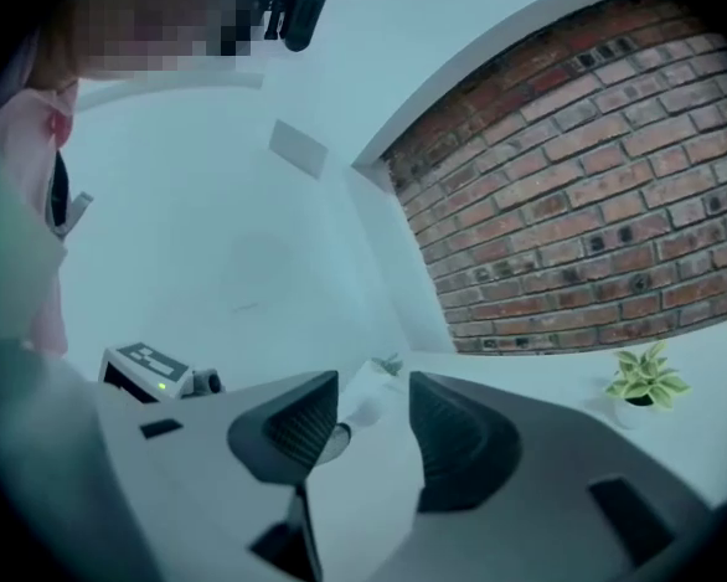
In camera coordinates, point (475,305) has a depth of 54 cm.
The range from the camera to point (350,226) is 59 cm.
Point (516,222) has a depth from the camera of 37 cm.
